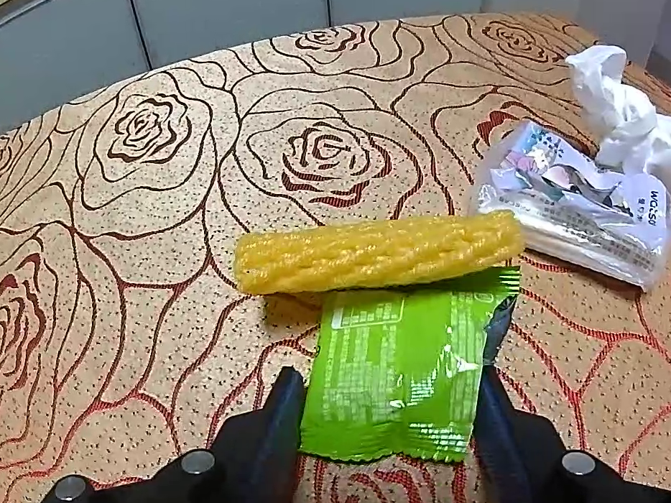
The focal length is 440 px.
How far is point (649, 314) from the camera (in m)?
0.14
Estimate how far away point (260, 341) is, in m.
0.14
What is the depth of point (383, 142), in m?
0.20
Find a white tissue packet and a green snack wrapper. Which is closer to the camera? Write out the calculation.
White tissue packet: pixel (601, 220), depth ≈ 13.8 cm
Green snack wrapper: pixel (394, 382), depth ≈ 11.5 cm
Comparison: 11.5 < 13.8
Closer: green snack wrapper
